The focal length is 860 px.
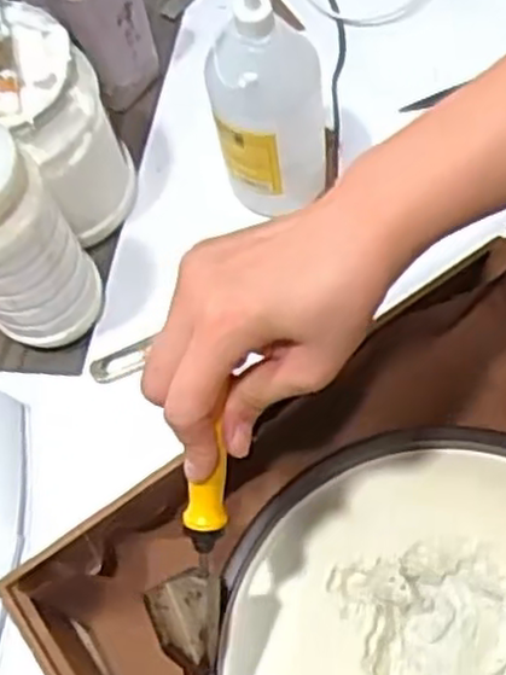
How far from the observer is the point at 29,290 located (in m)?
0.602

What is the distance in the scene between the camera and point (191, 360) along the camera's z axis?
0.361 meters

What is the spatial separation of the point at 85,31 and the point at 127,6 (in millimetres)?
44

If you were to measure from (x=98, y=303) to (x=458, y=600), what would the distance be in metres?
0.348

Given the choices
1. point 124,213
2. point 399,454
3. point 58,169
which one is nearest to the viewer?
point 399,454

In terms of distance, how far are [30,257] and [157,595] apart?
253mm

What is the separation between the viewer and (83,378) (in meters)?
0.666

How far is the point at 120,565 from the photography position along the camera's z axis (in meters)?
0.507

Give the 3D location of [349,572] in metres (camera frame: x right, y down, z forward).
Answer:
(0.058, 0.143, 0.505)

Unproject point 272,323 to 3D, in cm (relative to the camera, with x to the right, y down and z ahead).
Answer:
(0.9, -0.5, 36.3)

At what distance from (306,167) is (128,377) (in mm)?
218

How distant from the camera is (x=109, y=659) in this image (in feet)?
1.601

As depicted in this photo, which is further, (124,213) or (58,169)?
(124,213)

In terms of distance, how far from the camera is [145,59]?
2.513 ft

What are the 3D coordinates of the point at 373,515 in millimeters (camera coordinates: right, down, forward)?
(74, 110, 515)

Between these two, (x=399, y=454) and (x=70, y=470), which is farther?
(x=70, y=470)

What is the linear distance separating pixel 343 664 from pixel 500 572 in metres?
0.108

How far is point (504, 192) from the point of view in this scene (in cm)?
37.3

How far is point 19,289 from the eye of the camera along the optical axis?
1.955 ft

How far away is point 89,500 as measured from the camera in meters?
0.665

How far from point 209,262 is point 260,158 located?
0.273m

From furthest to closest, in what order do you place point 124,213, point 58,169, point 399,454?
1. point 124,213
2. point 58,169
3. point 399,454
